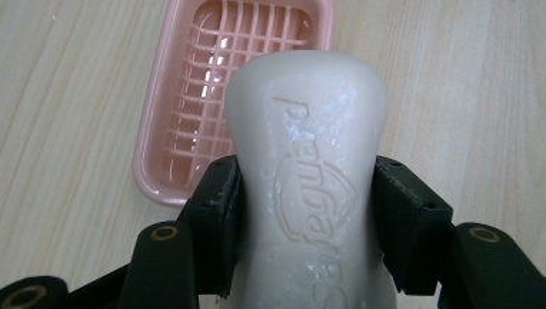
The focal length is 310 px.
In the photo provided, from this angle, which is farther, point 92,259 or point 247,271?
point 92,259

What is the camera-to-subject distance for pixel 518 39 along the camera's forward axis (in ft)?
0.58

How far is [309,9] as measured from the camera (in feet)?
0.52

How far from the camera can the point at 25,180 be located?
0.18 meters

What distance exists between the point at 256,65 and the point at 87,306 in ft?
0.21

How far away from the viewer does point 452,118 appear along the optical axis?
0.17m

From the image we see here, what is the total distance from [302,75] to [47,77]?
189 mm

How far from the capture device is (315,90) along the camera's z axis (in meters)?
0.07

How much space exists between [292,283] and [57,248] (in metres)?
0.17

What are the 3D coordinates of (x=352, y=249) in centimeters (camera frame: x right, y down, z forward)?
(1.8, 2.2, 7.0)

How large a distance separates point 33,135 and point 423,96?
23.1 cm

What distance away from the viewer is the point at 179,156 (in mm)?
162

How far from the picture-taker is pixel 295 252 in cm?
6.9

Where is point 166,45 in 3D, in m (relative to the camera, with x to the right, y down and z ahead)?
(-0.054, -0.055, 0.158)

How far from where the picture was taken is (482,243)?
2.42 inches

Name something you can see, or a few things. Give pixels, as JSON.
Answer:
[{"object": "pink slatted soap dish", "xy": [219, 89]}]

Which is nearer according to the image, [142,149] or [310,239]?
[310,239]

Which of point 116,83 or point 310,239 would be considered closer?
point 310,239
